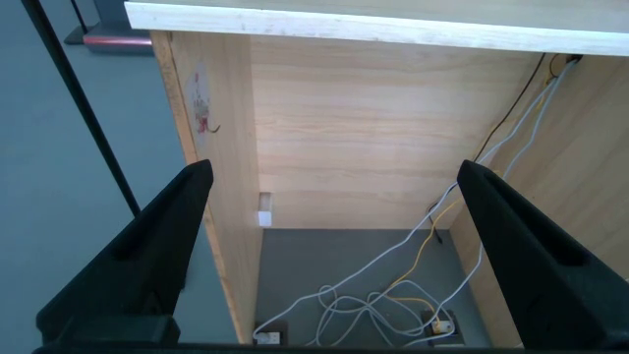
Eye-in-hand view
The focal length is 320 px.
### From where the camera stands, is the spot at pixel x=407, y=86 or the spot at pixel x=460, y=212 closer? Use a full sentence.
Looking at the spot at pixel x=407, y=86 and the spot at pixel x=460, y=212, what sits nearer the lens is the spot at pixel x=407, y=86.

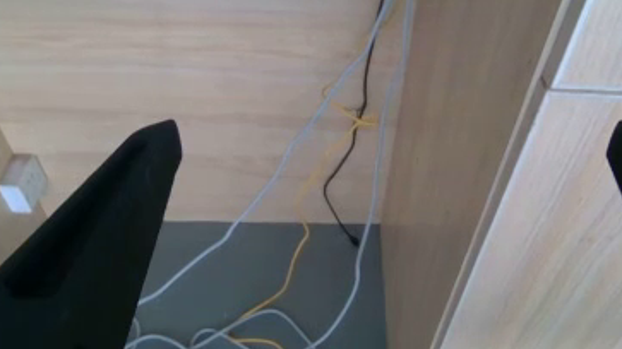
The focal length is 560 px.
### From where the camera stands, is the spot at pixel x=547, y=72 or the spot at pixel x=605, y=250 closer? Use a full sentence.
Looking at the spot at pixel x=547, y=72 and the spot at pixel x=605, y=250, what sits nearer the lens is the spot at pixel x=547, y=72.

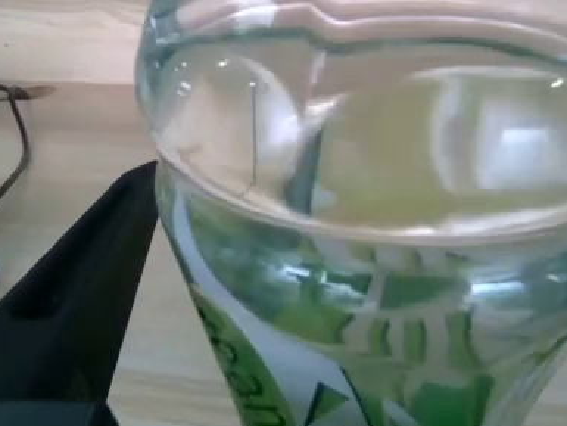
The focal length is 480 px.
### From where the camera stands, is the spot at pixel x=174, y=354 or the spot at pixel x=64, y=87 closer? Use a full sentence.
Looking at the spot at pixel x=174, y=354 and the spot at pixel x=64, y=87, what sits nearer the lens is the spot at pixel x=174, y=354.

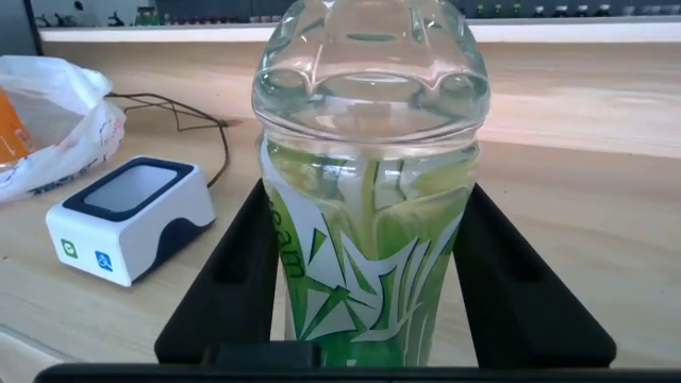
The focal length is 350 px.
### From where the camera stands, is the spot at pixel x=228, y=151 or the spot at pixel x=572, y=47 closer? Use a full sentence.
Looking at the spot at pixel x=228, y=151 and the spot at pixel x=572, y=47, what sits nearer the lens is the spot at pixel x=572, y=47.

